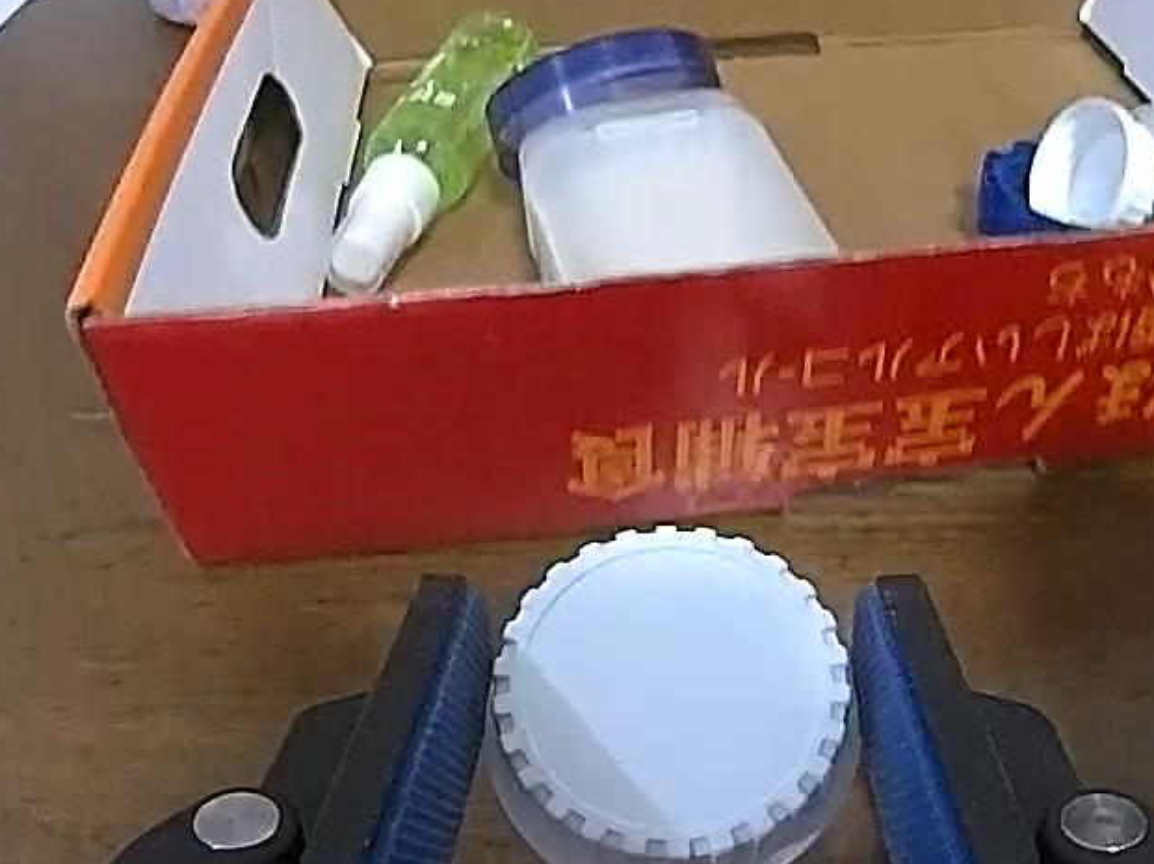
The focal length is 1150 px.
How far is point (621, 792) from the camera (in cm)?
10.1
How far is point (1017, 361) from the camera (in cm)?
21.8
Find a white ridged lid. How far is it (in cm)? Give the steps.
Pixel: (669, 701)
Edge pixels: (491, 715), (848, 715)
Size in pixels = 848 - 491 = 357 px
Real size ~ 3.5 cm
Depth = focal length * real size / size in pixels = 1150 * 3.5 / 357 = 11.3 cm
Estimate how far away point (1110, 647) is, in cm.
20.9
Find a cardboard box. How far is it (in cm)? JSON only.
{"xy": [896, 21], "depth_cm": 41.1}
